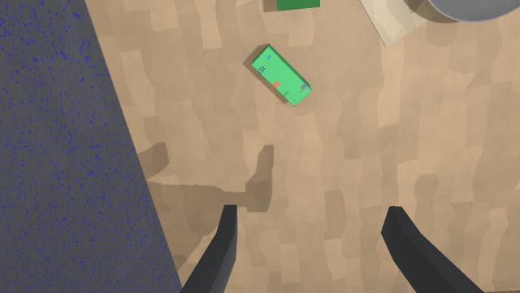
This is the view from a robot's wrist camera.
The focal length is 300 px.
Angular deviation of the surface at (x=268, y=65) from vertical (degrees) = 90 degrees
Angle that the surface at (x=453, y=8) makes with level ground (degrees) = 54 degrees
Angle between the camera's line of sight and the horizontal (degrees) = 65 degrees
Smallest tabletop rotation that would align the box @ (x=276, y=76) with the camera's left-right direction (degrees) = 43 degrees
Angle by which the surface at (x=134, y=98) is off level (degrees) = 0 degrees
